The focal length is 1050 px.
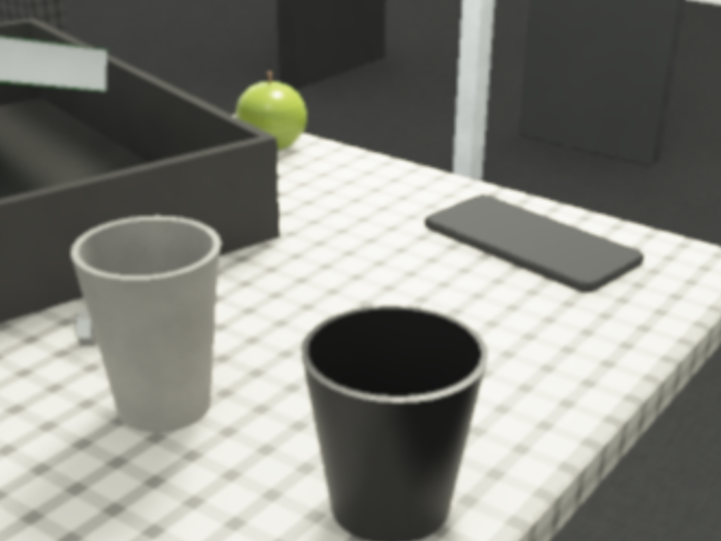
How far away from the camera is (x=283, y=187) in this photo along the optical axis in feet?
2.780

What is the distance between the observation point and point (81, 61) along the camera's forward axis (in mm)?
789

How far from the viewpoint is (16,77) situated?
2.484 ft

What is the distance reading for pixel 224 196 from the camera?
28.35 inches

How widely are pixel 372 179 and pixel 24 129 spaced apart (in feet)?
1.060

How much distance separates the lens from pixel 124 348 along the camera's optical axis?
1.703ft

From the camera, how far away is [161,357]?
0.521m

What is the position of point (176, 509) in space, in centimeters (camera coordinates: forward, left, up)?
(49.1, 8.7, -11.3)

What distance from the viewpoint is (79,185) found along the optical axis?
65.0 cm

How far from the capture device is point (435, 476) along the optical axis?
1.481ft

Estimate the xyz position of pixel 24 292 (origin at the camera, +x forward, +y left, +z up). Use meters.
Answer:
(0.652, 0.206, -0.014)

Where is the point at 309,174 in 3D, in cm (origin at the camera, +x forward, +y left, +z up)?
(87.3, 4.2, 7.7)

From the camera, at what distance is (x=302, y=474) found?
516 millimetres
